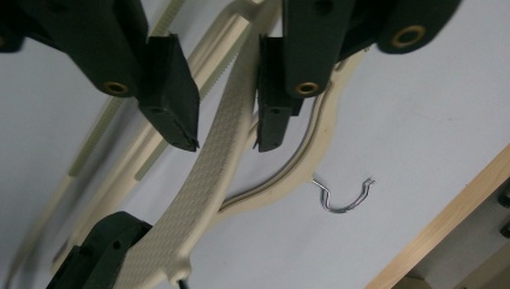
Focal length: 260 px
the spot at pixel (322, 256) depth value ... 0.307 meters.
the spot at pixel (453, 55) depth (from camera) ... 0.211 meters.
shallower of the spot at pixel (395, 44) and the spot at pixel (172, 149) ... The spot at pixel (395, 44).
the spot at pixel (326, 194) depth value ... 0.257 meters.
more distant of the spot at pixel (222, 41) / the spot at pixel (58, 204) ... The spot at pixel (58, 204).
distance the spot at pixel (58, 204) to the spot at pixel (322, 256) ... 0.269 meters.
